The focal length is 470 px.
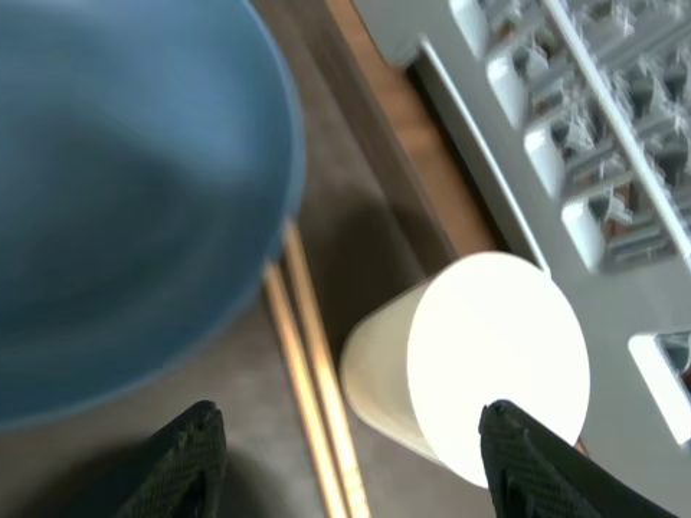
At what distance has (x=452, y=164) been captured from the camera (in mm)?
275

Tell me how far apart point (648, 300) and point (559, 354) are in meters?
0.071

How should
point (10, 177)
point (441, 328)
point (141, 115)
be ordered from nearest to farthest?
point (441, 328) < point (10, 177) < point (141, 115)

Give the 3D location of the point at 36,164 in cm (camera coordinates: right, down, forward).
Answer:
(-12.7, -3.9, 19.2)

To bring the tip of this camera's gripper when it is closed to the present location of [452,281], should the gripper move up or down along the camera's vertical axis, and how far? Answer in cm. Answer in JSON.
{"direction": "up", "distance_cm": 2.6}

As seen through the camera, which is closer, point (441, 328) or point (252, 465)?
point (441, 328)

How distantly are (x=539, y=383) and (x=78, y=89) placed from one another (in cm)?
22.4

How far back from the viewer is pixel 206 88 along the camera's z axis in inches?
8.33

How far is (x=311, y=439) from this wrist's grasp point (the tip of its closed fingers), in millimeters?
123

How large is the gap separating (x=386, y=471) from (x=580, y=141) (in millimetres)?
176

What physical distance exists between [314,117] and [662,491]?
0.267 metres

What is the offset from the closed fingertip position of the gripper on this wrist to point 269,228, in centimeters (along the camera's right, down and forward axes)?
(-2.9, -4.6, 8.2)

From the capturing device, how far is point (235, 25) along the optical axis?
0.650 ft

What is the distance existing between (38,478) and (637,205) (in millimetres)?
259

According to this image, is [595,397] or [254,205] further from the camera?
[595,397]

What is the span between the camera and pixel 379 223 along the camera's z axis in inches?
9.83

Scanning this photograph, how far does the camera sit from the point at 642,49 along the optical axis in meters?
0.365

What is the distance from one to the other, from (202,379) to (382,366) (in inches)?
3.17

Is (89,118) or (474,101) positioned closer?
(89,118)

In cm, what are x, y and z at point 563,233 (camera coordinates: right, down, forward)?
(10.7, -1.2, 22.8)

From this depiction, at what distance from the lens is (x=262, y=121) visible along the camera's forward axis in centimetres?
19.9

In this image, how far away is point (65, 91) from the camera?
20.3 cm

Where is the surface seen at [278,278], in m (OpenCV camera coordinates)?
(-0.031, 0.009, 0.219)

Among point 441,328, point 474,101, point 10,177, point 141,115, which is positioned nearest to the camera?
point 441,328

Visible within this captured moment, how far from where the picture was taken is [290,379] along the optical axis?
0.211 meters

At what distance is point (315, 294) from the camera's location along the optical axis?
22.6 centimetres

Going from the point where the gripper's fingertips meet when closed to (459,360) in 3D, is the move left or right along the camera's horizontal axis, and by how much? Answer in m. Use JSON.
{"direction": "right", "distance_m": 0.038}
